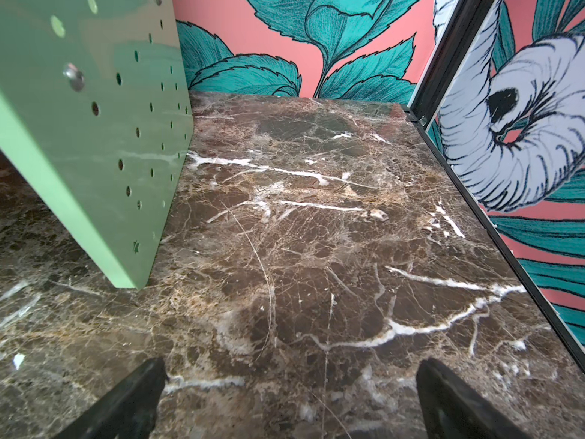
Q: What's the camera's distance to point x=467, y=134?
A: about 37.2 cm
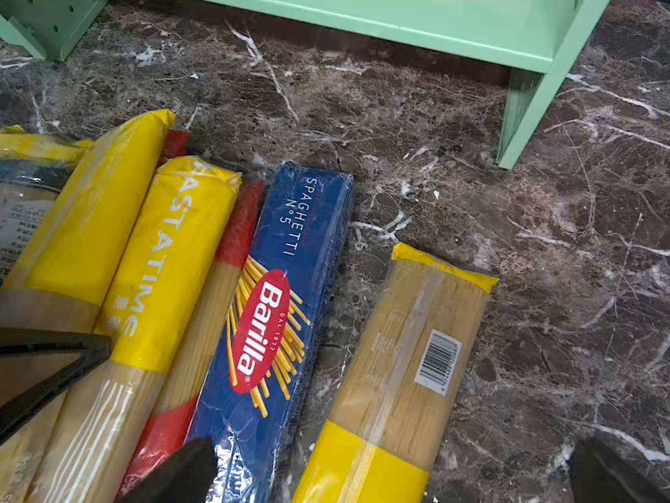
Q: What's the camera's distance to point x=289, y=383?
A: about 25.5 cm
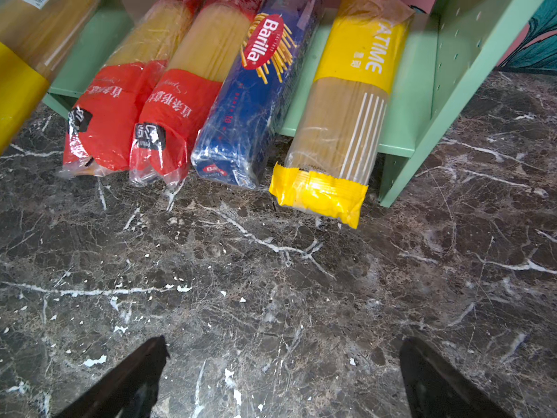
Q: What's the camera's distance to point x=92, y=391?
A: about 6.6 cm
